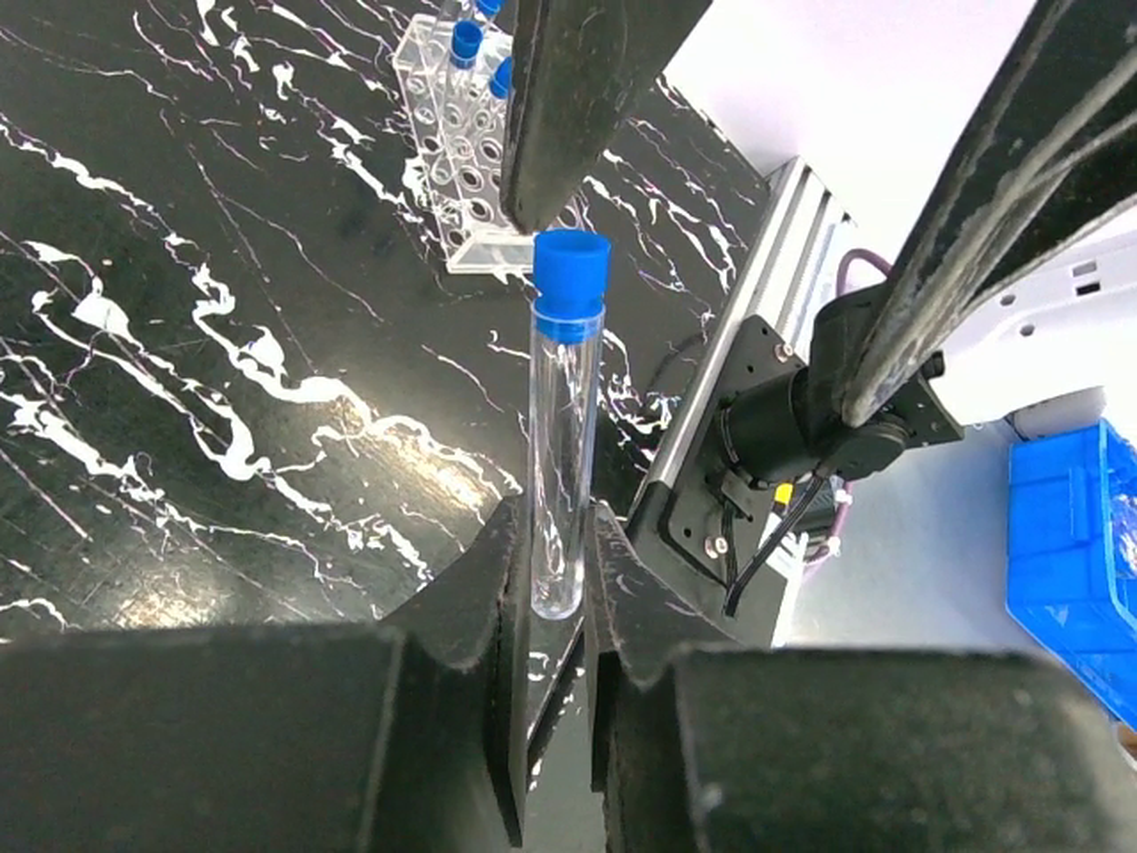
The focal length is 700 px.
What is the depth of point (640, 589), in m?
0.097
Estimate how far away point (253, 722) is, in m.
0.031
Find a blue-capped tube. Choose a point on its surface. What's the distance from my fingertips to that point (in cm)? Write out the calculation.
Where the fingertips would meet: pixel (562, 523), depth ≈ 14.9 cm
Blue-capped tube: pixel (571, 258), depth ≈ 10.9 cm
Forward = object depth − fingertip depth = 10.9 − 14.9 = -4.0 cm
Right of the fingertips ≈ 0.2 cm
Down from the fingertips ≈ -4.7 cm
Distance = √(forward² + right² + down²) = √((-4.0)² + 0.2² + (-4.7)²) = 6.2 cm
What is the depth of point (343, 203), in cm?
34.7
